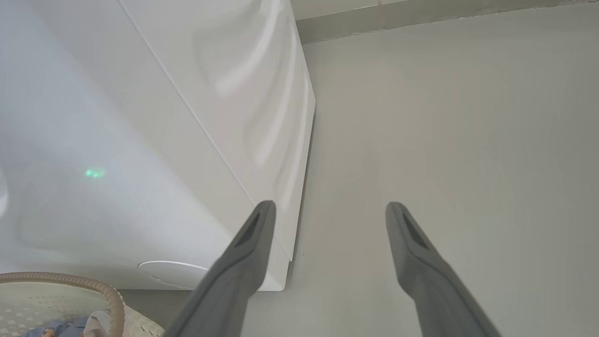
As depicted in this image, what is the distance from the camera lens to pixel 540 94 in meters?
0.510

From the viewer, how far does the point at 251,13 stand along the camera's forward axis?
358 mm

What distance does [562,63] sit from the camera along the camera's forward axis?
55.5 cm

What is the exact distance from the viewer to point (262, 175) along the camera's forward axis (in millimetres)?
342

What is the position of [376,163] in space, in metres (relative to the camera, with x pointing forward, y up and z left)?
(0.514, 0.008, -0.144)

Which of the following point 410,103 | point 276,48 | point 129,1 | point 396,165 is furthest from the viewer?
point 410,103

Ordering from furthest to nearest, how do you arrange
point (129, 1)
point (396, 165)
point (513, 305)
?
point (396, 165), point (513, 305), point (129, 1)

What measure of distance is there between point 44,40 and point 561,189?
55.4 cm

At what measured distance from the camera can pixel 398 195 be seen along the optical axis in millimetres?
445

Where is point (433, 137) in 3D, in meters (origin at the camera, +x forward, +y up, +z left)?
(0.516, 0.058, -0.254)

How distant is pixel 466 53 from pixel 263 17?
55.6cm

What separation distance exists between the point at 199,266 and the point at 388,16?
2.778 ft

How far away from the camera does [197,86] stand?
0.235 m

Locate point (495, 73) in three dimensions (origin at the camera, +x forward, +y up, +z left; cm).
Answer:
(59.7, 21.4, -43.6)

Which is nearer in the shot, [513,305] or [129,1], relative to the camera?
[129,1]

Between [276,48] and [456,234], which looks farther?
[276,48]

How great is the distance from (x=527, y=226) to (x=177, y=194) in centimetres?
42.3

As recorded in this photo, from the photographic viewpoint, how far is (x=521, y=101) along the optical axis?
51.2 cm

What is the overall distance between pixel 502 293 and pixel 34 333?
62.8 centimetres

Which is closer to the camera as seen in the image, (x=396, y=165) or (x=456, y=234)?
(x=456, y=234)

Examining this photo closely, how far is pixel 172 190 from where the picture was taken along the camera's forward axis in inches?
8.30

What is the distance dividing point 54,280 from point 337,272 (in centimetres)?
34.4

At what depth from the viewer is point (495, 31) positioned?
72.0 centimetres
